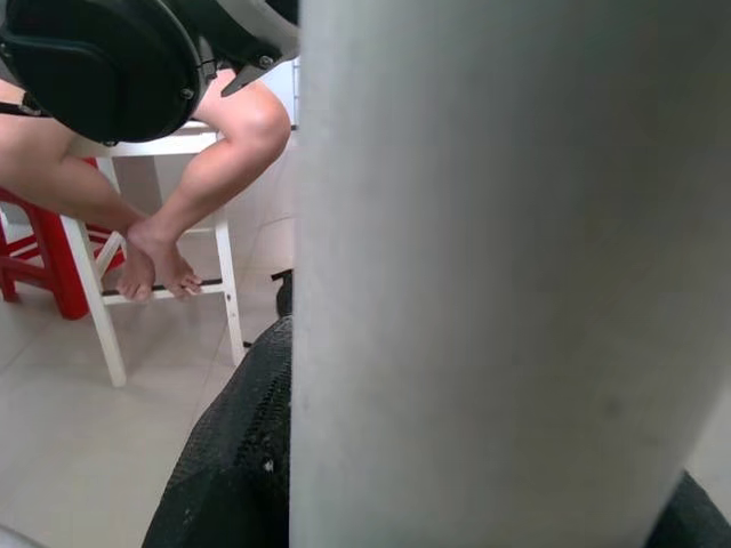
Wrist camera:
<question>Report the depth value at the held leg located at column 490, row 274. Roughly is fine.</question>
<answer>About 0.05 m</answer>
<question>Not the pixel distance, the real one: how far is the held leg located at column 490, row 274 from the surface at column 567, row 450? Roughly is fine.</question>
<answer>About 0.03 m</answer>
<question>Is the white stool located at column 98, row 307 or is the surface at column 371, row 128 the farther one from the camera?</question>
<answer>The white stool located at column 98, row 307</answer>
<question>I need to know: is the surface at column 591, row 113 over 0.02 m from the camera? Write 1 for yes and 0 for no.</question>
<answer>1</answer>
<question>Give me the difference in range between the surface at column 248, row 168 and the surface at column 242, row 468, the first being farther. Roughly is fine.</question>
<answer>About 0.83 m</answer>
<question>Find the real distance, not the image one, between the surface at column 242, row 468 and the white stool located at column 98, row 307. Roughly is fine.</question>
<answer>About 1.12 m</answer>
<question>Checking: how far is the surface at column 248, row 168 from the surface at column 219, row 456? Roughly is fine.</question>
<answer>About 0.88 m</answer>
